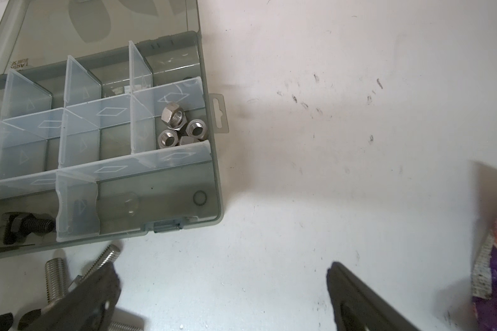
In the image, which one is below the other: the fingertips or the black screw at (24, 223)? In the image, the fingertips are below the black screw at (24, 223).
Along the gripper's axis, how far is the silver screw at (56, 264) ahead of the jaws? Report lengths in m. It's 0.090 m.
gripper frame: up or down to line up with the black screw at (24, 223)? For pointing at the black screw at (24, 223), the required vertical shift in the end effector's frame is down.
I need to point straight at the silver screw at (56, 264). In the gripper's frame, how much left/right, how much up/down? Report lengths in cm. Aligning the claw with the silver screw at (56, 264) in gripper coordinates takes 17.5 cm left and 10.9 cm down.
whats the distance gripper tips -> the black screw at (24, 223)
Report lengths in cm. About 26.1 cm from the black screw at (24, 223).
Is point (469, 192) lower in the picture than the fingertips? No.
